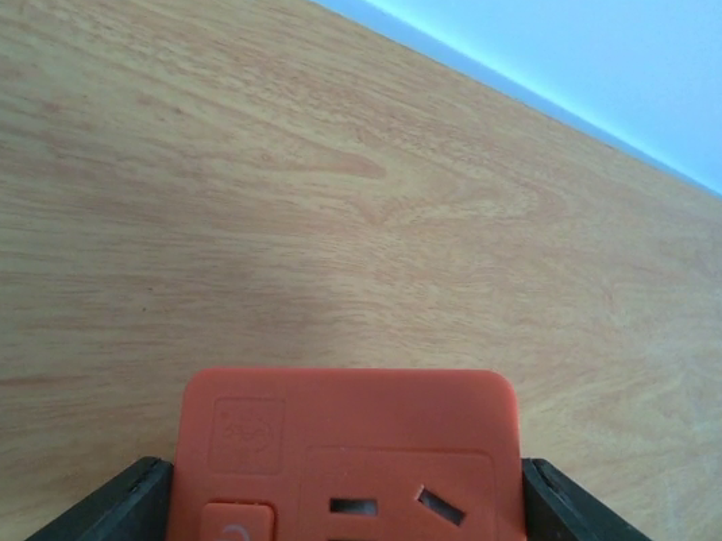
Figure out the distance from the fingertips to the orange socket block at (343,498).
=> 0.009 metres
